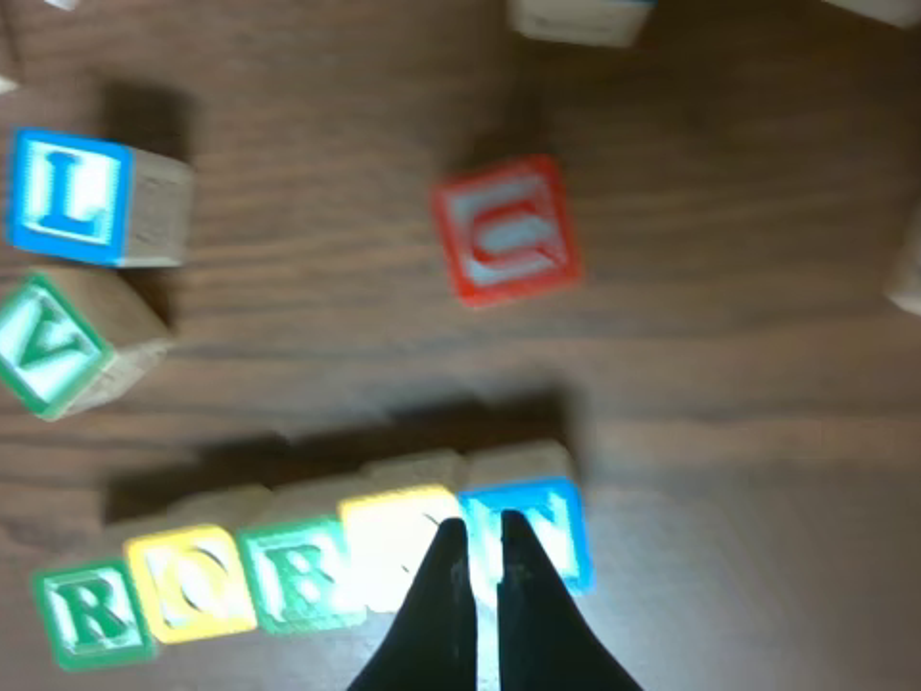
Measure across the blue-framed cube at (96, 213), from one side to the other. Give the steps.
Actual size ≈ 3.0 cm
Opposite edges: (88, 261), (108, 143)
Size in pixels = √((108 − 88)² + (261 − 143)²) = 120 px
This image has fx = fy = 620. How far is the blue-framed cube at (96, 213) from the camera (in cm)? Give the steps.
Distance from the camera = focal length × actual size ÷ size in pixels = 620 × 3.0 ÷ 120 = 15.5 cm
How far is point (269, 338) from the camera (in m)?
0.187
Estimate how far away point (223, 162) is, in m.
0.181
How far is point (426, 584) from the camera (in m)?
0.073
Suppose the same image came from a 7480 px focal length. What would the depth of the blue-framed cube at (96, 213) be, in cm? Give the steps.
Distance from the camera = focal length × actual size ÷ size in pixels = 7480 × 3.0 ÷ 120 = 187.0 cm
